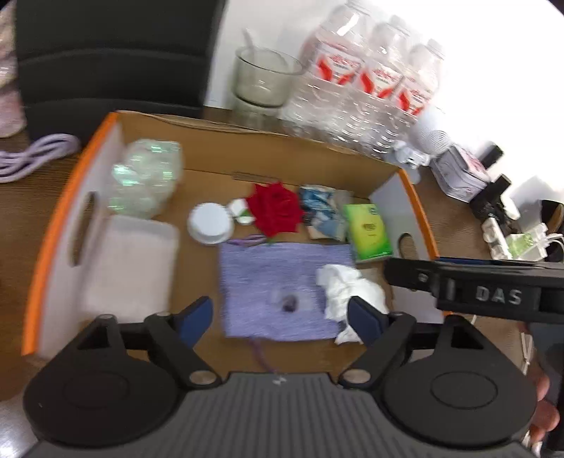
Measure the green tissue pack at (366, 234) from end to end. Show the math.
Real span ≈ 6.7 cm
Opposite edges: (357, 203), (375, 260)
Apparent span = √((375 - 357)² + (260 - 203)²) = 60 px
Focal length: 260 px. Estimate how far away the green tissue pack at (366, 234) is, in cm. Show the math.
Depth = focal length × real span / apparent span = 260 × 6.7 / 60 = 29.0 cm
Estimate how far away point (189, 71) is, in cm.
20.8
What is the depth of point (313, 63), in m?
0.268
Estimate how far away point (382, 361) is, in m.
0.065
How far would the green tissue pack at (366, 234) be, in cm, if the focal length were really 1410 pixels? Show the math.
Depth = focal length × real span / apparent span = 1410 × 6.7 / 60 = 157.4 cm
